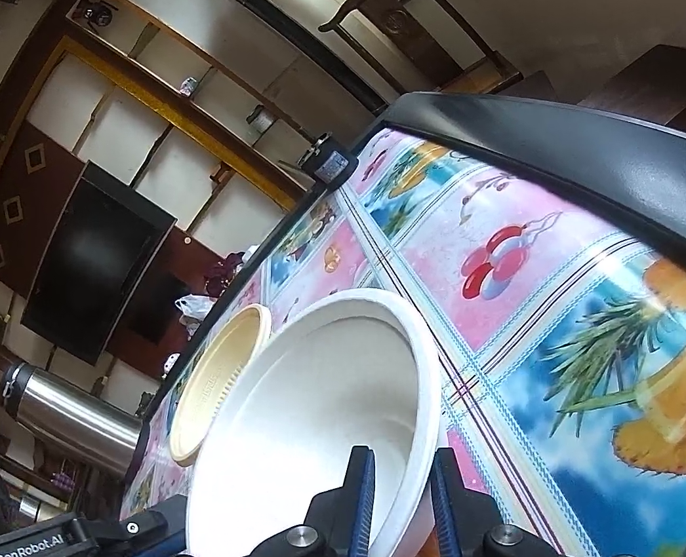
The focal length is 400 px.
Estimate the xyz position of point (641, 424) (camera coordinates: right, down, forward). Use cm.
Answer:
(8.9, 4.1, 9.1)

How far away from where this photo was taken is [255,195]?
91.52 inches

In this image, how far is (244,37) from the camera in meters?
1.842

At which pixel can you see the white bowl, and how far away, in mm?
(309, 428), 190 mm

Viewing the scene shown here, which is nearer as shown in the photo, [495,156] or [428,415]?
[428,415]

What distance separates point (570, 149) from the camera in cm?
19.8

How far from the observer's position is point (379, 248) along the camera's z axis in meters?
0.305

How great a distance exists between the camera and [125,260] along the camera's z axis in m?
2.191

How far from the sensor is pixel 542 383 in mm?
131

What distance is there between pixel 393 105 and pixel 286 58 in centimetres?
168.8

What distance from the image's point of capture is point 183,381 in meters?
0.592

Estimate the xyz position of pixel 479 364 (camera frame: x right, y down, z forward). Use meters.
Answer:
(0.057, 0.036, 0.161)

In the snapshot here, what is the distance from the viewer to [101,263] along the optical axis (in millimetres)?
2153

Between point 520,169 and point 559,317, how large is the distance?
0.407 ft

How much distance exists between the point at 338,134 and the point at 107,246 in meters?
1.463

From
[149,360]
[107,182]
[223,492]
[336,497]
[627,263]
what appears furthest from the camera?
[149,360]

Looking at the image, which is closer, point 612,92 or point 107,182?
point 612,92

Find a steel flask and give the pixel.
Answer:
(73, 408)

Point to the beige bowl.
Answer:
(220, 381)

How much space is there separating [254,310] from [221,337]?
0.199 ft
